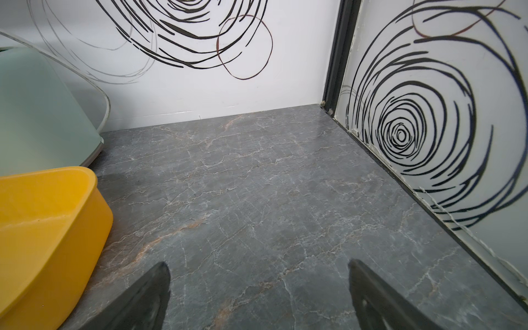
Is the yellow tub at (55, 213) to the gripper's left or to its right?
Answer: left
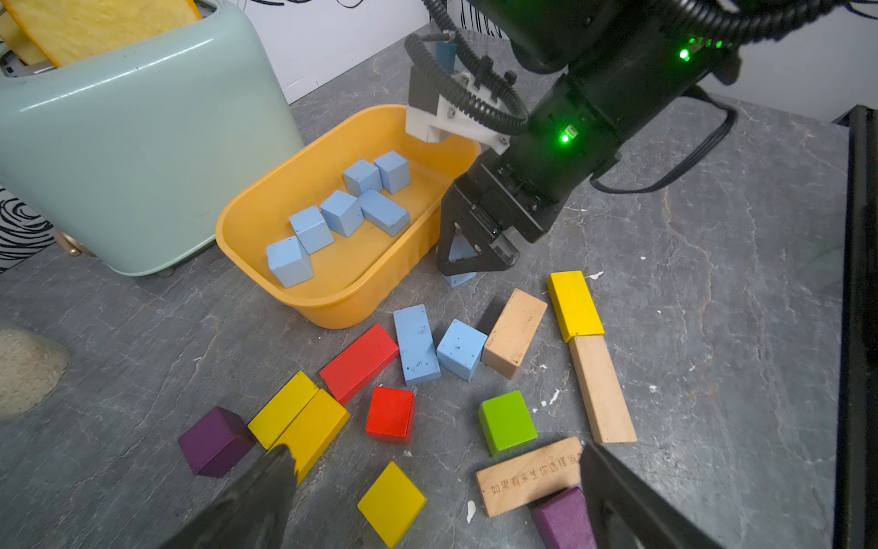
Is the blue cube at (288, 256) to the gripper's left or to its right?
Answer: left
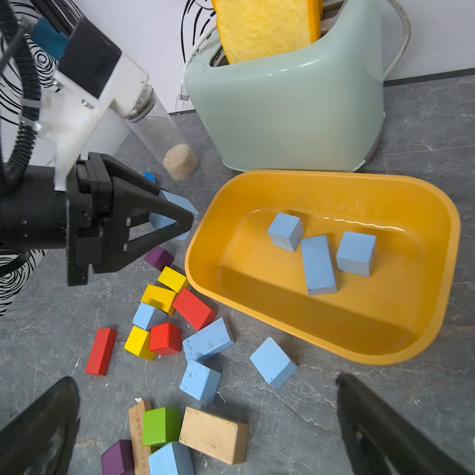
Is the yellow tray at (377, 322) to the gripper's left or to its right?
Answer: right
